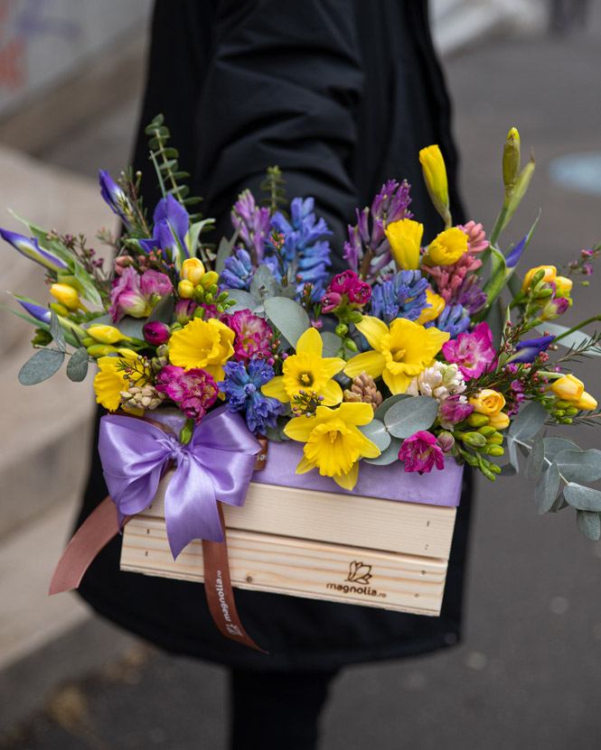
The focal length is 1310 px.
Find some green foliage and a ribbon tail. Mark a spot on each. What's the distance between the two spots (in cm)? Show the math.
Green foliage: pixel (169, 165), depth ≈ 115.1 cm
Ribbon tail: pixel (222, 588), depth ≈ 113.1 cm
Gap in the image plane ≈ 37.3 cm
Depth gap = 115.1 - 113.1 = 2.0 cm
Distance = sqrt(gap in the image plane^2 + depth gap^2) = sqrt(37.3^2 + 2.0^2) = 37.4 cm
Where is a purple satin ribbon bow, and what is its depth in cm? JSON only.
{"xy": [191, 476], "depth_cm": 109.2}
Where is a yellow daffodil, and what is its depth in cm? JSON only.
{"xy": [396, 351], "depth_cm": 105.9}
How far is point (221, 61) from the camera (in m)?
1.29
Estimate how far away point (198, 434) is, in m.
1.09
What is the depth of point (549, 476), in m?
1.06
